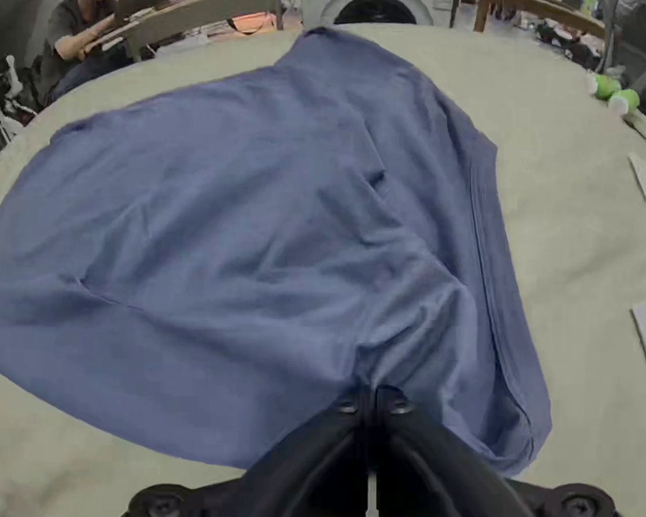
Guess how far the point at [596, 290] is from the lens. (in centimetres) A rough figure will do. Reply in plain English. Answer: In this image, the depth of the point at [596, 290] is roughly 12 centimetres.
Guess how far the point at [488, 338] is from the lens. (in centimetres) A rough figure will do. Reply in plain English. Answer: In this image, the depth of the point at [488, 338] is roughly 12 centimetres.
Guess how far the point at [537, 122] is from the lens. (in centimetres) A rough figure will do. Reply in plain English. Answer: In this image, the depth of the point at [537, 122] is roughly 24 centimetres.
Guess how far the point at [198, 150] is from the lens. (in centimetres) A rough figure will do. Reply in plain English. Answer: In this image, the depth of the point at [198, 150] is roughly 24 centimetres.
